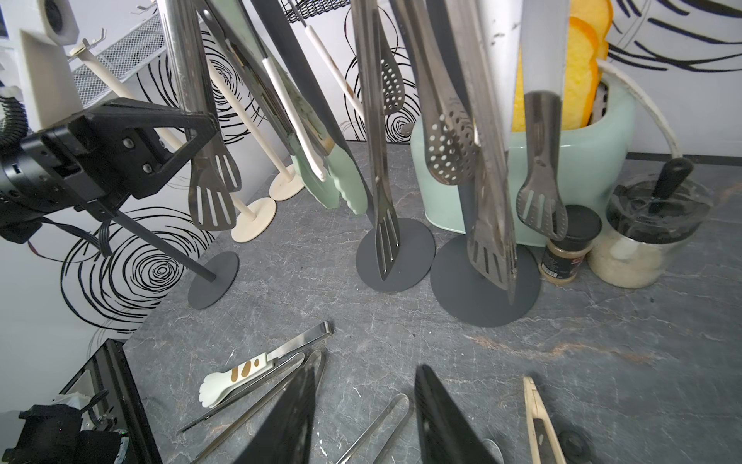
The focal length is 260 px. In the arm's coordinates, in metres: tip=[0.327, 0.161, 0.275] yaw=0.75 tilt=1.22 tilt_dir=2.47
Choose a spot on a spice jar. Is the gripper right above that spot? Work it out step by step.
Spice jar: pixel (565, 253)
Going straight down, the gripper lands at: (457, 444)
Offset right in the picture ≈ 0.153 m
Offset up in the picture ≈ 0.143 m
Picture right, in the arm's axes = (cos(yaw), sin(yaw)) = (cos(0.75), sin(0.75)) = (0.732, 0.682)
Picture up, in the arm's axes = (-sin(yaw), cos(yaw)) = (-0.682, 0.732)
Move = offset right · picture right + offset up · picture up = 0.153 · (0.732, 0.682) + 0.143 · (-0.682, 0.732) = (0.014, 0.209) m
Target = tip + move = (0.327, 0.161) + (0.014, 0.209) = (0.341, 0.370) m
Distance to move = √(0.014² + 0.209²) = 0.209 m
Lined up (within 0.02 m)? 0.209 ≥ 0.02, so no
